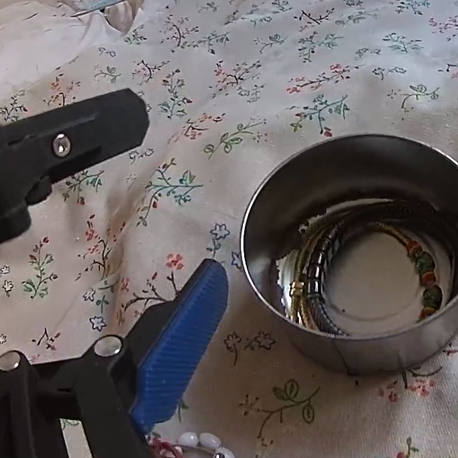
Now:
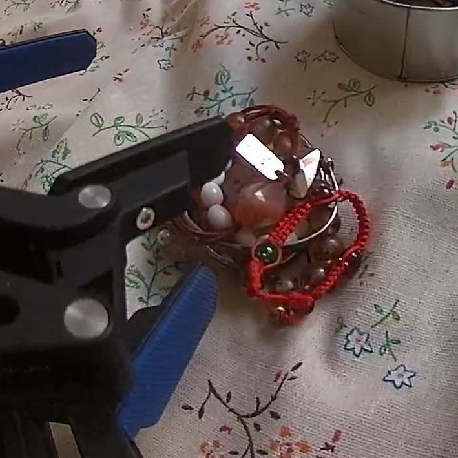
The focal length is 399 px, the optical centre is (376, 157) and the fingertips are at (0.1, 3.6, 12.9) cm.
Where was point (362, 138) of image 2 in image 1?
out of view
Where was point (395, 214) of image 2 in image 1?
out of view
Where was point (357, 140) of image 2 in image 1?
out of view
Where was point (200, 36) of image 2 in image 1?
[122, 305]
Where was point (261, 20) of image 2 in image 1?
[184, 287]
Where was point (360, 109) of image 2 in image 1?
[297, 427]
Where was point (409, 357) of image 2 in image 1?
out of view
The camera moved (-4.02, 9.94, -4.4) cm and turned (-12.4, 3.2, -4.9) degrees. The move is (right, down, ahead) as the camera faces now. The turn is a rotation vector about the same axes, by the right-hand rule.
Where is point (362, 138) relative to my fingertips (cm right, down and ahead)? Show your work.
Same point in image 1: out of view, so can't triangulate
Depth by eye ~ 18.3 cm
Right of the camera = (x - centre x) * depth / focal length = (362 - 376) * 18.3 / 399 = -0.6 cm
Down from the camera = (y - centre y) * depth / focal length = (138 - 157) * 18.3 / 399 = -0.9 cm
Offset = (right, down, depth) - fingertips = (-0.6, -0.9, 18.3) - (0.1, 3.6, 12.9) = (-0.7, -4.5, 5.4) cm
Would the fingertips close on that exact spot? no
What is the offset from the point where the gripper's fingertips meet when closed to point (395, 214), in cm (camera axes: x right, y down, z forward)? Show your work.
Same point in image 1: out of view, so can't triangulate
Depth by eye ~ 14.6 cm
Right of the camera = (x - centre x) * depth / focal length = (395 - 376) * 14.6 / 399 = 0.7 cm
Down from the camera = (y - centre y) * depth / focal length = (214 - 157) * 14.6 / 399 = 2.1 cm
Offset = (right, down, depth) - fingertips = (0.7, 2.1, 14.6) - (0.1, 3.6, 12.9) = (0.6, -1.5, 1.7) cm
Would the fingertips close on that exact spot? no
